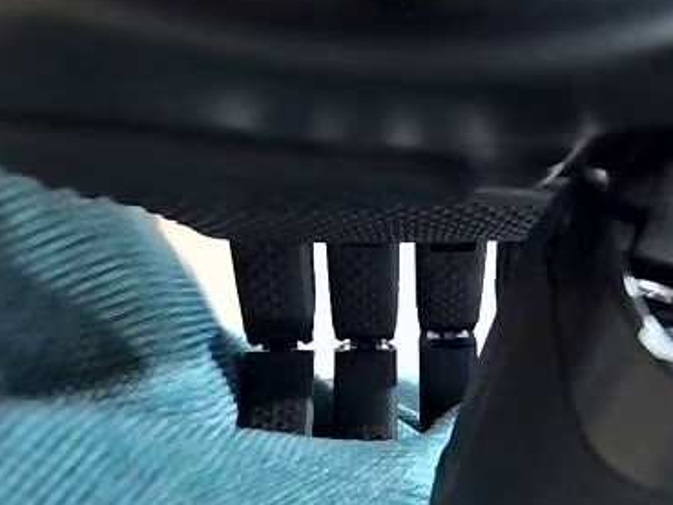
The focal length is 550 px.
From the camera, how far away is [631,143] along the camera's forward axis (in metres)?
0.058

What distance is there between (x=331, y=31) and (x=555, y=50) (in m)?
0.020

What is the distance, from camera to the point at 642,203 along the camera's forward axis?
57 millimetres

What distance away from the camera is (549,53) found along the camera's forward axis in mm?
49

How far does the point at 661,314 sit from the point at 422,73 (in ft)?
0.122

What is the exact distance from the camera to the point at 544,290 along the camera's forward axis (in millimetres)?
63

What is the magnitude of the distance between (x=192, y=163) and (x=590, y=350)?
4.9cm

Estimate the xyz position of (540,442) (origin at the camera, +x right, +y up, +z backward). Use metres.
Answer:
(0.025, -0.023, -0.062)

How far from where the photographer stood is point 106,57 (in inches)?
2.15

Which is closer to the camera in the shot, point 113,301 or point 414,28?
point 414,28

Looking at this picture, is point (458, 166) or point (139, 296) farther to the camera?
point (139, 296)

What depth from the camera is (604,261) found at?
0.056m

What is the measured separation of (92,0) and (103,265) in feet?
0.150

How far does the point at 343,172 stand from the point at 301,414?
0.235 ft

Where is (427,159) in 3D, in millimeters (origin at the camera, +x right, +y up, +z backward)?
(10, 10, -61)

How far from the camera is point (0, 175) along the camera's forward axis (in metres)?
0.081

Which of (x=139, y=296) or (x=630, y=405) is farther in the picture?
(x=139, y=296)

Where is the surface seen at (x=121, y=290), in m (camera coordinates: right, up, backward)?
(-0.031, -0.006, -0.089)

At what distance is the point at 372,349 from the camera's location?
136 mm

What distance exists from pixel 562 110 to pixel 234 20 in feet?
0.102

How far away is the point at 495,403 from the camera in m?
0.069
